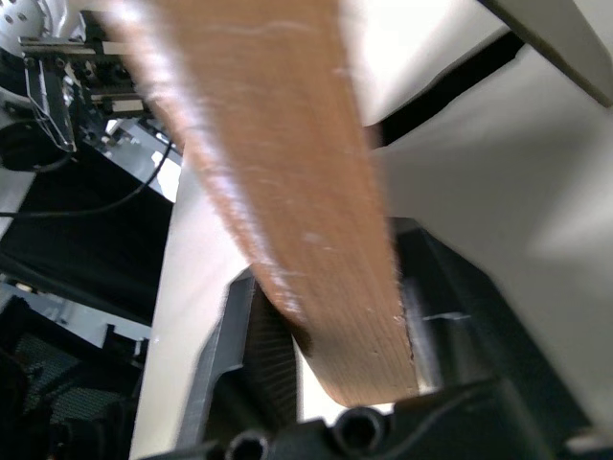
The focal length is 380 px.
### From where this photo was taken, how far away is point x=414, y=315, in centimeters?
roughly 6.2 centimeters

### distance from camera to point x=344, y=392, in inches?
roughly 3.6 inches

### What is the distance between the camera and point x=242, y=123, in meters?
roughly 0.061 meters

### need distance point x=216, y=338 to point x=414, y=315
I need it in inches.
roughly 1.4 inches

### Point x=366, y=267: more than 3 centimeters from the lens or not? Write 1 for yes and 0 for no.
1

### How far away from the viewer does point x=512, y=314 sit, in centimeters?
roughly 6.3 centimeters

